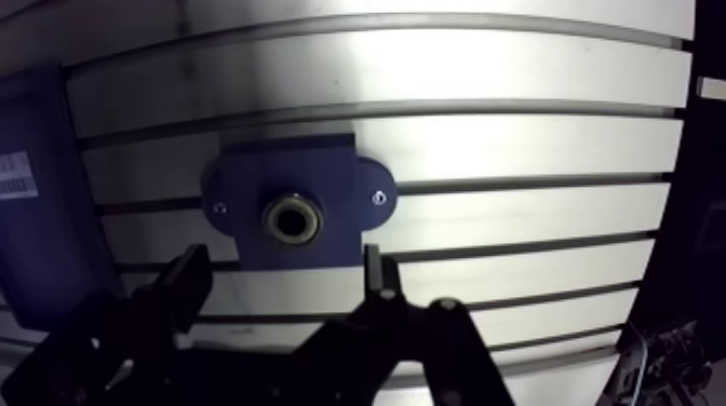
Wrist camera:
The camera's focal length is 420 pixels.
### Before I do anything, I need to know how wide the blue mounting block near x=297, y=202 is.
About 3.0 inches.

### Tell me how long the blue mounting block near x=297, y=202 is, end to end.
About 4.6 inches.

